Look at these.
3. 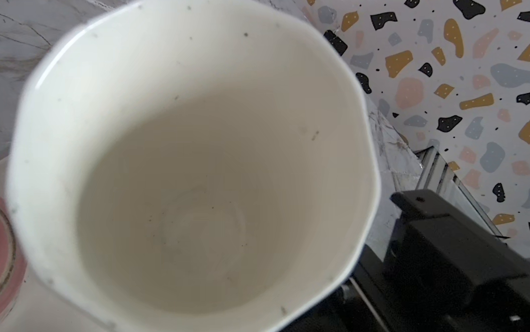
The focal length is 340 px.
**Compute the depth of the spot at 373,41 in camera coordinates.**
roughly 73.8cm

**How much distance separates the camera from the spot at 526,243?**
roughly 82.4cm

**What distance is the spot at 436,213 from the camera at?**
roughly 12.6cm

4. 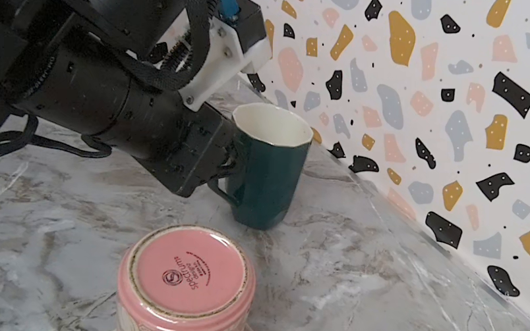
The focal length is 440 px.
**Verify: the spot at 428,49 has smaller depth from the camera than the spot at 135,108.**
no

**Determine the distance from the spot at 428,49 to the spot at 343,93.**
roughly 15.1cm

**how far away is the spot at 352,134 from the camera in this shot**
roughly 66.2cm

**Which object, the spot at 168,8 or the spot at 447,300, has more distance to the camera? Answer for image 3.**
the spot at 447,300

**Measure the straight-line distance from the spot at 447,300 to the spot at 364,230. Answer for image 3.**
roughly 5.2cm

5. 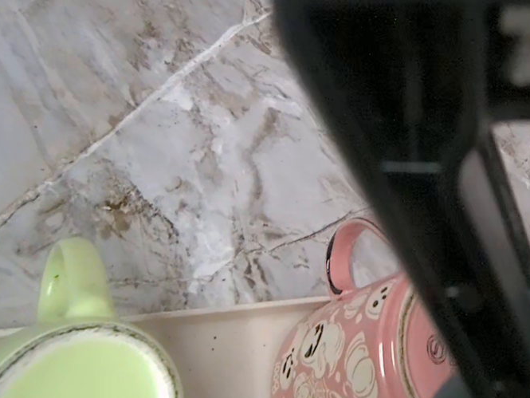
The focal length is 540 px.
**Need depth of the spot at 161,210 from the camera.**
roughly 34.9cm

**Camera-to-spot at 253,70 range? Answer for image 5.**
roughly 41.3cm

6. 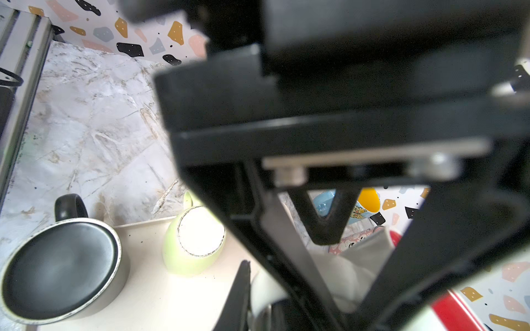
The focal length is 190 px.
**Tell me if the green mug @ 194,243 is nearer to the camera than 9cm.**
no

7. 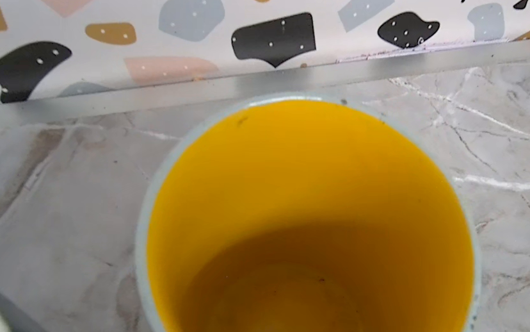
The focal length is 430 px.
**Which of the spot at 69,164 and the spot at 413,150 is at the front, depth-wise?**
the spot at 413,150

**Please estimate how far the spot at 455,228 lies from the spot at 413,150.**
roughly 2.4cm

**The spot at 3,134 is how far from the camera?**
roughly 26.2cm

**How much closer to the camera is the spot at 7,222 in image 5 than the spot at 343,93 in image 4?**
33.6cm

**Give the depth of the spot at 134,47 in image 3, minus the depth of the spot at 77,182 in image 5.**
-25.5cm

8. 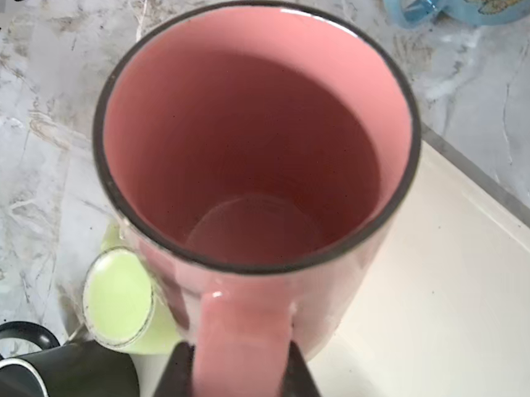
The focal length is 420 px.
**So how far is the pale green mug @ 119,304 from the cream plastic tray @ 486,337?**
roughly 23.5cm

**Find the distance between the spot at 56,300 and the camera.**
roughly 41.8cm

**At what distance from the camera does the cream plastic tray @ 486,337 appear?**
roughly 29.6cm

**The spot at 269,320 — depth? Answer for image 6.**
roughly 6.3cm

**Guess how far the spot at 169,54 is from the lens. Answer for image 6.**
roughly 53.7cm

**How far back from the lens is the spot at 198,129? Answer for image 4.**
roughly 35.7cm

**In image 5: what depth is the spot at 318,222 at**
roughly 38.6cm

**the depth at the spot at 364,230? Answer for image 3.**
roughly 7.2cm

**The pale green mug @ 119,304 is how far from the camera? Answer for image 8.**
roughly 27.1cm

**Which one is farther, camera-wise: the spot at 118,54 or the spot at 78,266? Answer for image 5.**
the spot at 118,54

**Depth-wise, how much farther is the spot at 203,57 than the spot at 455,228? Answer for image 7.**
roughly 19.9cm

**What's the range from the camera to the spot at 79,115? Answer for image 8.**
roughly 44.7cm

